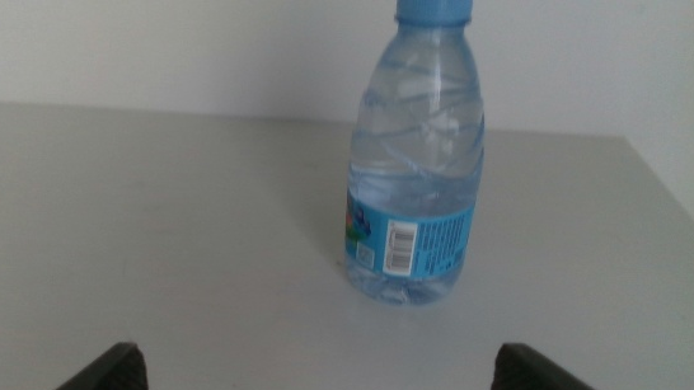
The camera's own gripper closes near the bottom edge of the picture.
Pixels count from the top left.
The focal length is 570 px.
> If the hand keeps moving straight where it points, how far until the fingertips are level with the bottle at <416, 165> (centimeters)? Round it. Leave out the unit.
17
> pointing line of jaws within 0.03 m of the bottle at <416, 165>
nope
